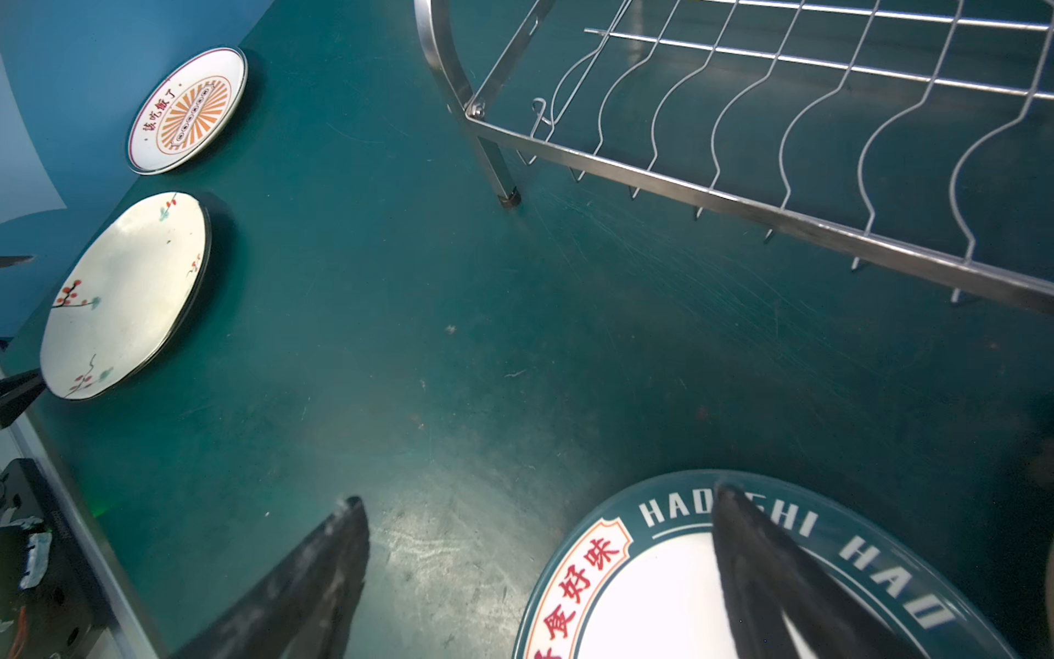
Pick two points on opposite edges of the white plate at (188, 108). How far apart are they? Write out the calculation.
Physical size ≈ 18.0 cm
Edges: (130, 164), (244, 56)
Size in pixels = √((244 - 130)² + (164 - 56)²) = 157 px
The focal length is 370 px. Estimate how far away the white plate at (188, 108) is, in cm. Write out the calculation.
Depth = focal length · physical size / size in pixels = 370 · 18.0 / 157 = 42.4 cm
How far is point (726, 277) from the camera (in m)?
0.225
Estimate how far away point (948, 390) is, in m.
0.179
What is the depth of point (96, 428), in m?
0.334
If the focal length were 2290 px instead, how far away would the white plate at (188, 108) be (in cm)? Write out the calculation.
Depth = focal length · physical size / size in pixels = 2290 · 18.0 / 157 = 262.5 cm
